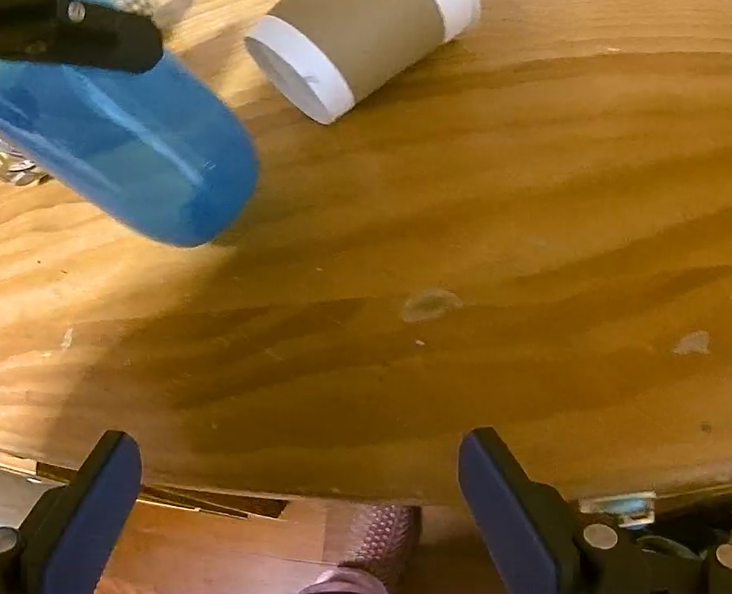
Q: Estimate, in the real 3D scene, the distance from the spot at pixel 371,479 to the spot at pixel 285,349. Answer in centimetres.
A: They're about 5.2 centimetres apart.
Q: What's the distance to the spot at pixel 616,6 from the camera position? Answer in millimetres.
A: I'd say 205 millimetres.
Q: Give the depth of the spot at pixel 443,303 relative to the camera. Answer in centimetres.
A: Looks like 15.4 centimetres.
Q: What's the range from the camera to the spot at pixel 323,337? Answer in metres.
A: Roughly 0.159 metres from the viewpoint.
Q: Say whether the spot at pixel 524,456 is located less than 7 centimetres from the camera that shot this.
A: No.
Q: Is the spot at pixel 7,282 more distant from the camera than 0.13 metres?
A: Yes.
